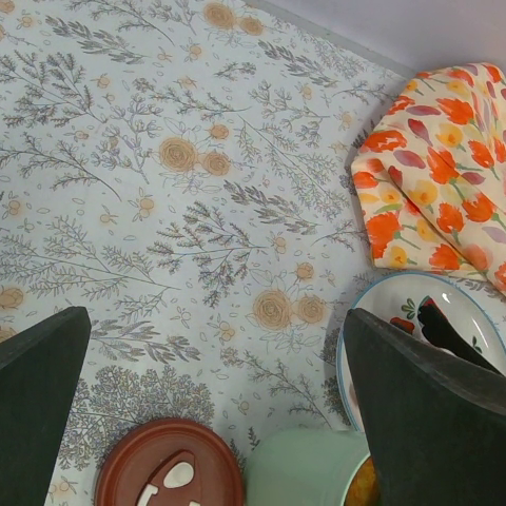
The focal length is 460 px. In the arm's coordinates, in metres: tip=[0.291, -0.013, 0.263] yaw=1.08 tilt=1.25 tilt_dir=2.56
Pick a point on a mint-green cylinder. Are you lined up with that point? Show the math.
Mint-green cylinder: pixel (304, 463)
Going straight down, the gripper lands at: (134, 383)
Gap right in the picture ≈ 0.107 m
Gap up in the picture ≈ -0.057 m
Picture right, in the arm's axes = (cos(yaw), sin(yaw)) = (cos(1.08), sin(1.08)) = (0.471, 0.882)
Picture up, in the arm's axes = (-sin(yaw), cos(yaw)) = (-0.882, 0.471)
Move = gap right × picture right + gap up × picture up = 0.107 × (0.471, 0.882) + (-0.057) × (-0.882, 0.471) = (0.101, 0.068) m
Goal = tip + move = (0.291, -0.013) + (0.101, 0.068) = (0.392, 0.055) m
Length of the move = √(0.101² + 0.068²) = 0.122 m
Lined up (within 0.02 m)? 0.122 ≥ 0.02, so no
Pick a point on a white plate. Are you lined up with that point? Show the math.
White plate: pixel (390, 299)
Going straight down, the gripper lands at: (134, 383)
Gap right in the picture ≈ 0.253 m
Gap up in the picture ≈ 0.090 m
Picture right, in the arm's axes = (cos(yaw), sin(yaw)) = (cos(1.08), sin(1.08)) = (0.471, 0.882)
Picture up, in the arm's axes = (-sin(yaw), cos(yaw)) = (-0.882, 0.471)
Move = gap right × picture right + gap up × picture up = 0.253 × (0.471, 0.882) + 0.090 × (-0.882, 0.471) = (0.040, 0.266) m
Goal = tip + move = (0.291, -0.013) + (0.040, 0.266) = (0.331, 0.253) m
Length of the move = √(0.040² + 0.266²) = 0.269 m
Lined up (within 0.02 m)? 0.269 ≥ 0.02, so no
